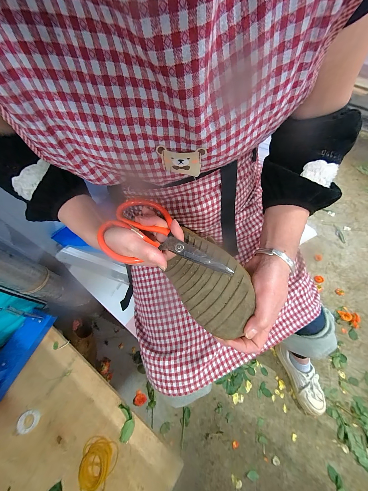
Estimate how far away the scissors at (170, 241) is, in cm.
24.7
